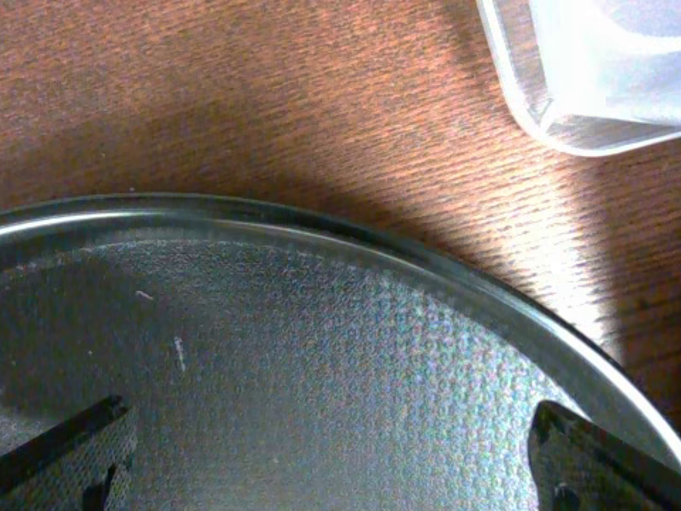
Checking: how far is the surface at (437, 121) from my camera right now? I need it in metres. Roughly is fine. Answer: 0.13 m
What's the as-the-crow-flies distance from the surface at (477, 200) to the surface at (2, 139)? I need it in metres. Roughly is fine. Answer: 0.14 m
What distance separates the surface at (565, 351) from the camera? I need it in metres. Roughly is fine. Answer: 0.13 m
